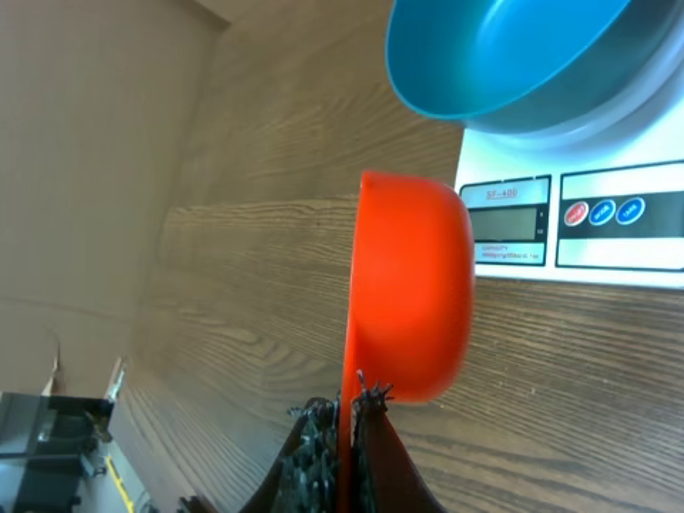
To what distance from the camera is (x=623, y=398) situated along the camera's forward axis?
9.31 inches

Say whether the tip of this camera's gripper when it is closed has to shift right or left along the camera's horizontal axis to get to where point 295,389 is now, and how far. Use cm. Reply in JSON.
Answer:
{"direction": "left", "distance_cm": 4.7}

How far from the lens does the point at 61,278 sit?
785 mm

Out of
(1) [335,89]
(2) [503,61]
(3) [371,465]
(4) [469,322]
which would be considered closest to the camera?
(3) [371,465]

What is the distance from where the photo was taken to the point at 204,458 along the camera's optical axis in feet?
1.814

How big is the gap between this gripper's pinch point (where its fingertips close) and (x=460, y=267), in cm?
4.2

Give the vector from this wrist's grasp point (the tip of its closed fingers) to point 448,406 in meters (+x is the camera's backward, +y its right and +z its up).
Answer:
(-0.221, 0.071, -0.069)

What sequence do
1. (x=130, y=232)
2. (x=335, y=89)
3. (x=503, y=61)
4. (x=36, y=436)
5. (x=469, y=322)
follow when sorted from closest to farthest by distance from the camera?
1. (x=469, y=322)
2. (x=503, y=61)
3. (x=335, y=89)
4. (x=130, y=232)
5. (x=36, y=436)

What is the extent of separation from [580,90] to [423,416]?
0.232 meters

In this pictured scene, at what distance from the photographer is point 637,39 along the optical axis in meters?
0.202

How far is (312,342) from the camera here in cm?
44.9

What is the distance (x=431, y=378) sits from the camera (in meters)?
0.105

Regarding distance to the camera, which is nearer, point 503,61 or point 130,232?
point 503,61

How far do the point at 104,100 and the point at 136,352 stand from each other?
44.4 cm

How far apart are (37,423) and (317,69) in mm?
3599

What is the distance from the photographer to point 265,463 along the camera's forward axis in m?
0.459

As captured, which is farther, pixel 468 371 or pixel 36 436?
pixel 36 436

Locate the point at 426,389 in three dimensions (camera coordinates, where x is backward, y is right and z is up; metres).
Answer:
(-0.107, 0.020, -0.031)

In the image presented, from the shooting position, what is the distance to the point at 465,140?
0.334 meters

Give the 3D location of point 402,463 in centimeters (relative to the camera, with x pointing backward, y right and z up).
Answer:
(-6.6, 0.9, -3.0)

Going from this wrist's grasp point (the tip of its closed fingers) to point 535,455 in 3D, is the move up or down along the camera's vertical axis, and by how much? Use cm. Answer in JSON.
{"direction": "down", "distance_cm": 8.1}

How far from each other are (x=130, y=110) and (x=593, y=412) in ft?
2.806

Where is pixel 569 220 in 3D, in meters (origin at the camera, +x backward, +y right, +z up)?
(-0.263, 0.132, 0.021)

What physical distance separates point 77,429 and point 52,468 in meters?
0.271

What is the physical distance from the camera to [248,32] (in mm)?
805

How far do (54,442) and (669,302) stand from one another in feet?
12.906

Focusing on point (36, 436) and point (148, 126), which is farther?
point (36, 436)
